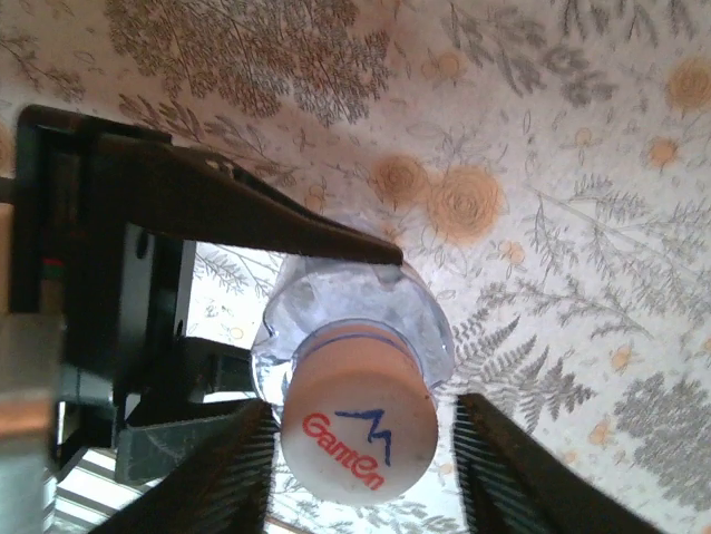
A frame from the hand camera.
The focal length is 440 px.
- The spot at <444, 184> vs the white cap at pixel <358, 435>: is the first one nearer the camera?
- Nope
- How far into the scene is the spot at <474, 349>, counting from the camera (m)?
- 0.283 meters
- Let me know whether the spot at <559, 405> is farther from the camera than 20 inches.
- Nope
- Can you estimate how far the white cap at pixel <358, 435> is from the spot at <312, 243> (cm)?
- 5.6 centimeters
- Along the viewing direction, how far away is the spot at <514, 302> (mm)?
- 275 millimeters
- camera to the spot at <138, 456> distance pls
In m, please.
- 0.117 meters
